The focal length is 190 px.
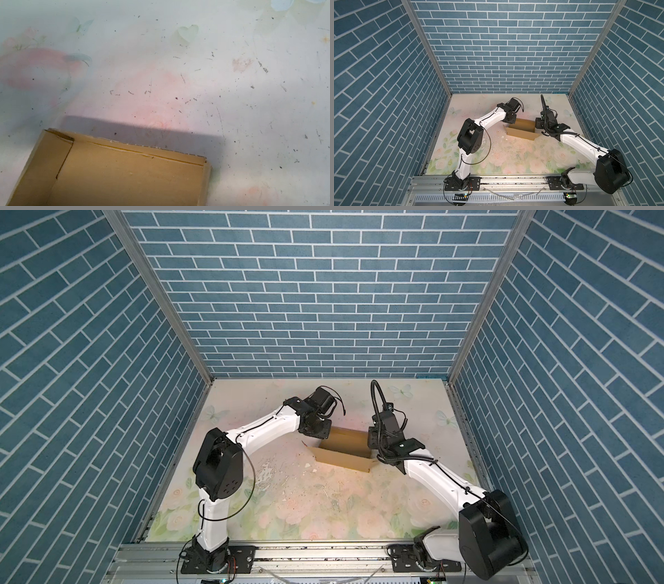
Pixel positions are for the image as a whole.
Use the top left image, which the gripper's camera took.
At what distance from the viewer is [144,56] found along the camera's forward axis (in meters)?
0.321

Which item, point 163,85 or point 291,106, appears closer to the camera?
point 291,106

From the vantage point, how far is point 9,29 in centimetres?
42.9

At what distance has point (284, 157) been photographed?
0.200m

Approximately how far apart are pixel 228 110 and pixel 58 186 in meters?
0.240

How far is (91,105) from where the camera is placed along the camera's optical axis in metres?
0.308

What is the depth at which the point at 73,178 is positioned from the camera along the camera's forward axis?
0.268m

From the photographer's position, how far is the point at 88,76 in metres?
0.333

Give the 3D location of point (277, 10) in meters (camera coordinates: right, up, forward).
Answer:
(0.184, 0.142, 0.288)

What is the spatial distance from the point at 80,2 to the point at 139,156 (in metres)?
0.313

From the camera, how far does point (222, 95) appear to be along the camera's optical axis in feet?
0.838

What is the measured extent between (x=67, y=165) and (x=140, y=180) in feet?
0.344

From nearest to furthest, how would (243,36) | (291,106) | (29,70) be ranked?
(291,106)
(243,36)
(29,70)

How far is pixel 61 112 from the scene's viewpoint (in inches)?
12.53

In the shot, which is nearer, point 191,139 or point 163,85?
point 191,139

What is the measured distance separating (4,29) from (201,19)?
0.367 meters

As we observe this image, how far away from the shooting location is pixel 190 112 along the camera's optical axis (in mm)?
259

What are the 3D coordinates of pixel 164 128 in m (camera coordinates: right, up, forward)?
(0.001, -0.033, 0.260)

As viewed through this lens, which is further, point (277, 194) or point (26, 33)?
point (26, 33)

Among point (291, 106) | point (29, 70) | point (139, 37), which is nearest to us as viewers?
point (291, 106)

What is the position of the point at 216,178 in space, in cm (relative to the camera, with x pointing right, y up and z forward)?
(6.2, -8.5, 21.4)

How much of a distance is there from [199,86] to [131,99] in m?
0.102

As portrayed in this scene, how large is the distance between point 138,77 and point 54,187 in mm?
175
